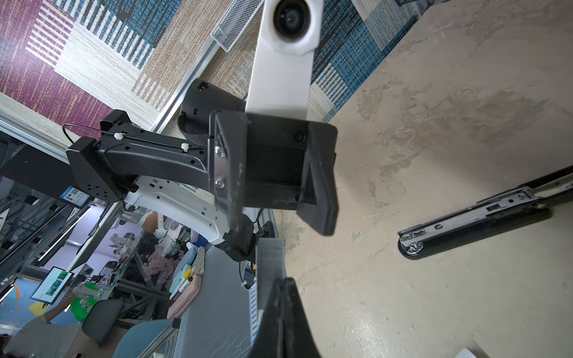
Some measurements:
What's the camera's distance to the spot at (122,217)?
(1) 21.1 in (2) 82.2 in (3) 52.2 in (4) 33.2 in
4
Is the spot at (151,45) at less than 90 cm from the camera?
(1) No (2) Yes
2
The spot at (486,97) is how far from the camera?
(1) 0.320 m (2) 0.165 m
1
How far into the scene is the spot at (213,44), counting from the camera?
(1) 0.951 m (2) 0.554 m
2
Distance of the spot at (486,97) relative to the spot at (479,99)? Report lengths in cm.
0.8 cm
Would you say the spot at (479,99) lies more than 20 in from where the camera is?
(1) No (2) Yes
1
